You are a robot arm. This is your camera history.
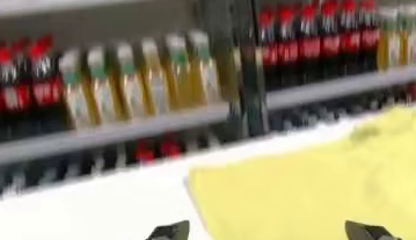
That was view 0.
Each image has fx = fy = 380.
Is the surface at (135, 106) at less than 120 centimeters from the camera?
Yes
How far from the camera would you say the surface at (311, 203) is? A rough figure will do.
The z-distance from the camera to the surface at (311, 203) is 36 centimeters.
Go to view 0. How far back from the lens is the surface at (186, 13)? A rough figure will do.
Relative to the camera, the surface at (186, 13) sits at a depth of 108 centimeters.
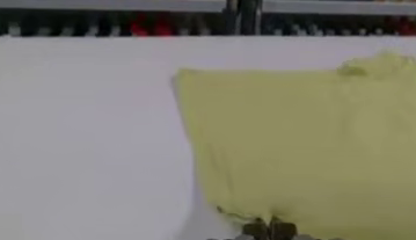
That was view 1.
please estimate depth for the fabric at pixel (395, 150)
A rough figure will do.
The fabric at pixel (395, 150) sits 43 centimeters from the camera.
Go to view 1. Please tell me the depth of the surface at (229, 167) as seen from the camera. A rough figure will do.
The picture puts the surface at (229, 167) at a depth of 39 centimeters.
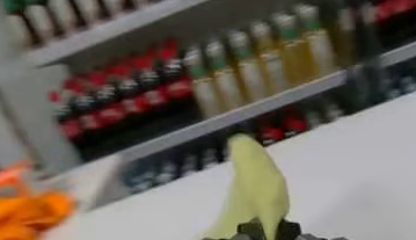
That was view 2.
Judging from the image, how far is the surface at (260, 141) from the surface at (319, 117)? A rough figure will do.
From the surface at (260, 141) to the surface at (319, 117) it is 22 centimeters.
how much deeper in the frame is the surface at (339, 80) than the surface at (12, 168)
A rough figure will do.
How much farther the surface at (339, 80) is than the surface at (12, 168) from the camera: 27 centimeters.
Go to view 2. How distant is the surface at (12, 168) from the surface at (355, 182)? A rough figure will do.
As the crow flies, the surface at (355, 182) to the surface at (12, 168) is 69 centimeters.
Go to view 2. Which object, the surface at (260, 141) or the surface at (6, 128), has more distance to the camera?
Between the surface at (260, 141) and the surface at (6, 128), the one lying at greater depth is the surface at (6, 128).
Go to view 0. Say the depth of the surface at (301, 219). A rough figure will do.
The surface at (301, 219) sits 34 centimeters from the camera.
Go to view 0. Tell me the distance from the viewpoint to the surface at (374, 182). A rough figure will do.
The camera sees the surface at (374, 182) at a depth of 37 centimeters.
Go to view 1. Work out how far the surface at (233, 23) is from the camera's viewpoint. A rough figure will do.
Measured from the camera, the surface at (233, 23) is 114 centimeters away.
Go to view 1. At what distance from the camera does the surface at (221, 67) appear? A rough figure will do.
The distance between the camera and the surface at (221, 67) comes out to 60 centimeters.
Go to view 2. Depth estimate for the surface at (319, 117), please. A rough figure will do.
In camera coordinates, the surface at (319, 117) has a depth of 126 centimeters.
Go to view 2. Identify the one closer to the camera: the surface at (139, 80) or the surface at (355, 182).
Comparing how far the surface at (139, 80) and the surface at (355, 182) are from the camera, the nearer is the surface at (355, 182).
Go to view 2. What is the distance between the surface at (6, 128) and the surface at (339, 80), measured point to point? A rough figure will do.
The segment joining the surface at (6, 128) and the surface at (339, 80) has a length of 152 centimeters.
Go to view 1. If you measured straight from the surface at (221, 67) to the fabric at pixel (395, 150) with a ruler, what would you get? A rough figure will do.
The Euclidean distance from the surface at (221, 67) to the fabric at pixel (395, 150) measures 28 centimeters.
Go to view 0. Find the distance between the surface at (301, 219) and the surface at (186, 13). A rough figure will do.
The 3D distance between the surface at (301, 219) and the surface at (186, 13) comes to 84 centimeters.
